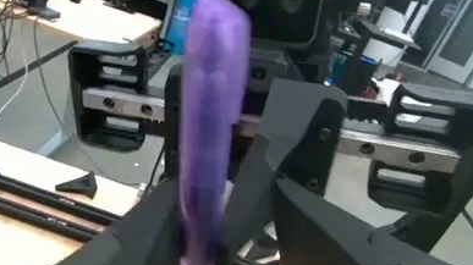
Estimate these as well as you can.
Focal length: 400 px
Operator: What lateral correction lines the TCP up with the purple marker? Use a full sentence.
Robot: Compared with the fingertips, the purple marker sits off to the side by 0.5 centimeters to the left.
Operator: Up-down offset from the TCP line to the purple marker, per the wrist camera? Use a full sentence.
Robot: The up/down move of the end effector in its own frame that lines it up with the purple marker is 4.2 centimeters up.
Operator: distance camera the purple marker
Use a full sentence.
Robot: Measured from the camera, the purple marker is 8.5 centimeters away.
